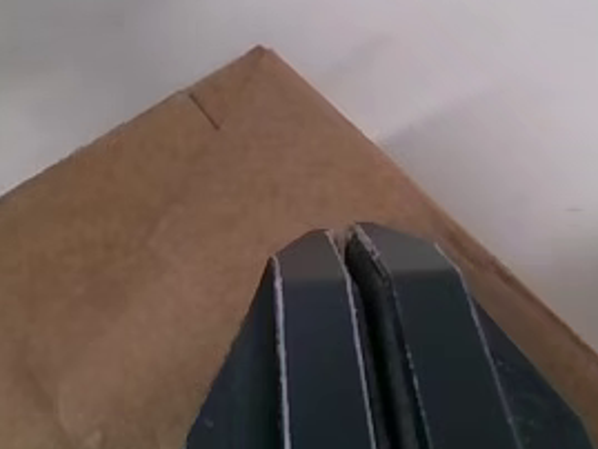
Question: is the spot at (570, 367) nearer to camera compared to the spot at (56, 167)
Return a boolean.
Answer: True

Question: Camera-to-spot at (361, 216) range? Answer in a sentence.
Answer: In camera coordinates, the spot at (361, 216) has a depth of 111 millimetres.

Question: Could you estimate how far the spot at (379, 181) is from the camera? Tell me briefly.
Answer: The depth at the spot at (379, 181) is 114 millimetres.

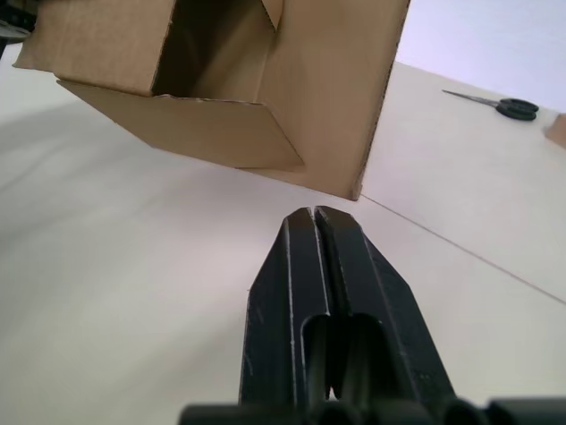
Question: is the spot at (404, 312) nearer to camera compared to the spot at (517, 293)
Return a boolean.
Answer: True

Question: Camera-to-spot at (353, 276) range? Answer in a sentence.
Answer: In camera coordinates, the spot at (353, 276) has a depth of 65 millimetres.

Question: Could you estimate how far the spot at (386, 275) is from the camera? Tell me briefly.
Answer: The depth at the spot at (386, 275) is 68 millimetres.

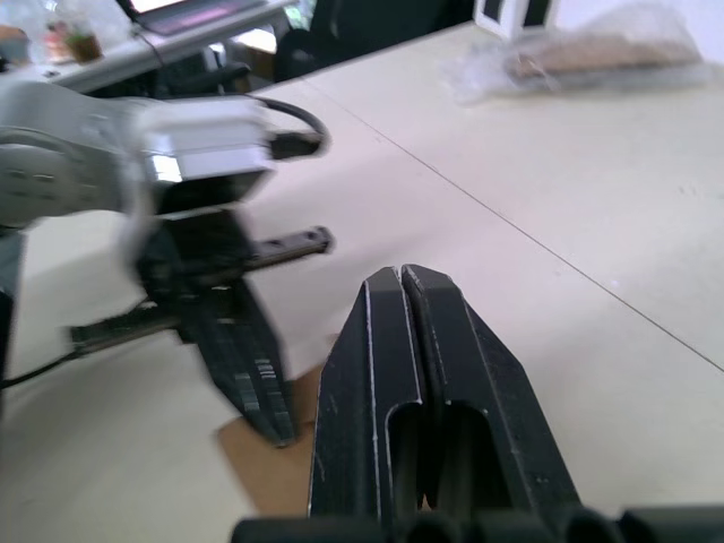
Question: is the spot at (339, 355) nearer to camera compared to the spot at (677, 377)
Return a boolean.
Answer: True

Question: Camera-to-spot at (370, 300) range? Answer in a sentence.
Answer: In camera coordinates, the spot at (370, 300) has a depth of 77 millimetres.

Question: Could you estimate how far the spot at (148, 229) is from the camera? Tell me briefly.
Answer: The depth at the spot at (148, 229) is 192 millimetres.

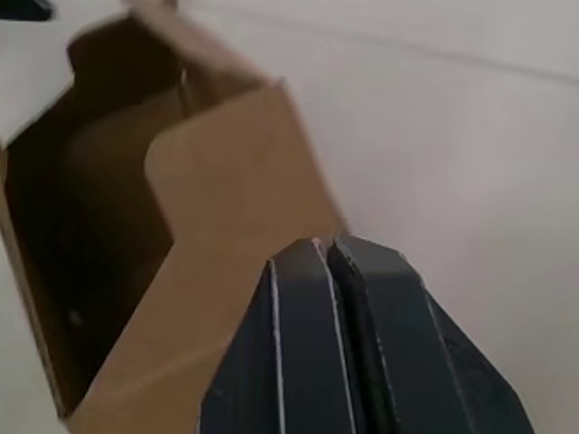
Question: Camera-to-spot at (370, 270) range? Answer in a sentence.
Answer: In camera coordinates, the spot at (370, 270) has a depth of 77 millimetres.

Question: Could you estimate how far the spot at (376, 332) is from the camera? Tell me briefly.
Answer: The depth at the spot at (376, 332) is 67 millimetres.

